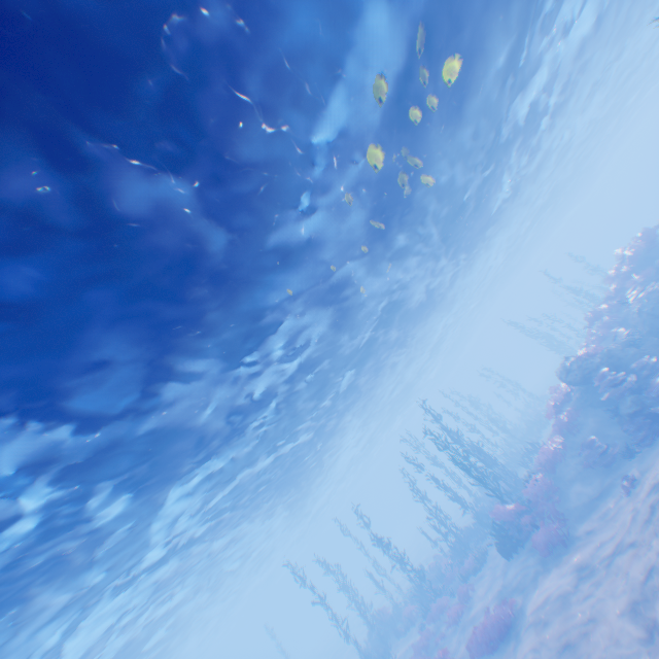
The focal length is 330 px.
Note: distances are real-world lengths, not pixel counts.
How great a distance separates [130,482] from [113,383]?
524cm

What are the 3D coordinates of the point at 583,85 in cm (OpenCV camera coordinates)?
(1677, -1609, 2177)

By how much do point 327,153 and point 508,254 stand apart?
38.2 metres

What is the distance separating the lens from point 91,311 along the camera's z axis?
686cm

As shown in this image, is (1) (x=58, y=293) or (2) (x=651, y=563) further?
(2) (x=651, y=563)

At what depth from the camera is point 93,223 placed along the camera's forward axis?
5926 mm

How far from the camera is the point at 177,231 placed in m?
7.18

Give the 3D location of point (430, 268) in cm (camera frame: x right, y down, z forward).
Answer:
(661, -399, 2148)

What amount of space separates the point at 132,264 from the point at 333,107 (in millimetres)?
6068

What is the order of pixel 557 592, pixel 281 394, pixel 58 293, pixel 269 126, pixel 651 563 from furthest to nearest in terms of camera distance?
1. pixel 281 394
2. pixel 557 592
3. pixel 651 563
4. pixel 269 126
5. pixel 58 293

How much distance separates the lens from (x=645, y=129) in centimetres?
7088

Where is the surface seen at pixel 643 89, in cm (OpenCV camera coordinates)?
(3717, -2850, 3906)

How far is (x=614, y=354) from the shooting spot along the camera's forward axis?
15422 mm

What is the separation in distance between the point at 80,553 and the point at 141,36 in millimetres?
15580

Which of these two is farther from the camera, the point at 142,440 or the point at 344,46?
the point at 142,440

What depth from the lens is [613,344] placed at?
17.2 m

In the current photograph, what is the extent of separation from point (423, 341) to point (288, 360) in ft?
74.5

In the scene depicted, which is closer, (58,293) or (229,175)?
(58,293)

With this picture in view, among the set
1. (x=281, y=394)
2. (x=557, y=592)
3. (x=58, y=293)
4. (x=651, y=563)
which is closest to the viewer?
(x=58, y=293)

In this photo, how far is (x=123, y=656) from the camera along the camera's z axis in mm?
23578

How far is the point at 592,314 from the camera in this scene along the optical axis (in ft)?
69.8

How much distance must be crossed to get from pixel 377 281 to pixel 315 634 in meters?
78.9

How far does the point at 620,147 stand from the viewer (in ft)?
191
